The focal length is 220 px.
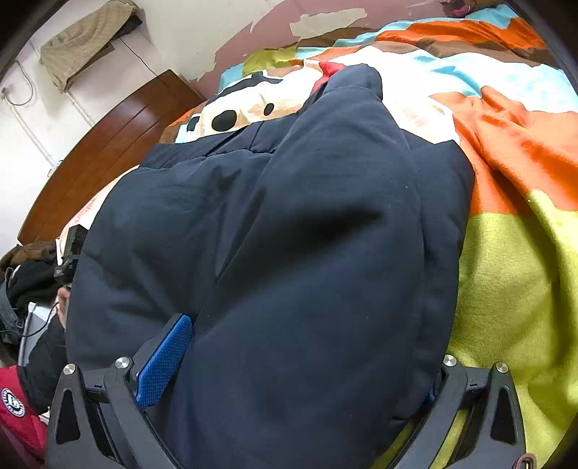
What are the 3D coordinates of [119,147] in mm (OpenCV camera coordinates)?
(-947, -601, 910)

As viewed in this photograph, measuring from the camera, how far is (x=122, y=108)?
2.805 feet

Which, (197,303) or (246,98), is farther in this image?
(246,98)

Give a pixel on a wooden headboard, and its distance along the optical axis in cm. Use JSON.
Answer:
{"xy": [109, 145], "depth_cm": 86.2}

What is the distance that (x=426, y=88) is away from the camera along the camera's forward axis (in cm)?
17.3

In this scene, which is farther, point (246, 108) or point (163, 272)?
point (246, 108)

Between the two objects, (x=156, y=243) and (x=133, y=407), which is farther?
(x=156, y=243)

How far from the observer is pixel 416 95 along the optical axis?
0.17 metres

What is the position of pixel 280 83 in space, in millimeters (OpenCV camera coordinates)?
(-6, -371, 384)

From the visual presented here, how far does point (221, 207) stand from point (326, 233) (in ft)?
0.23

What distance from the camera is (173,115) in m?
1.10

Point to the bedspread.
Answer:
[505,253]

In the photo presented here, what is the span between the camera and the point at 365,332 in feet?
0.20

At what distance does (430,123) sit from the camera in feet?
0.46

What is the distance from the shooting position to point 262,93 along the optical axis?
0.38 metres

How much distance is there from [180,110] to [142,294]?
1.51 meters

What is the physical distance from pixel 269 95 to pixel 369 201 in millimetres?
415

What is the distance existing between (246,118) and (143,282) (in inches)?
15.40

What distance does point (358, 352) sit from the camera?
0.200 ft
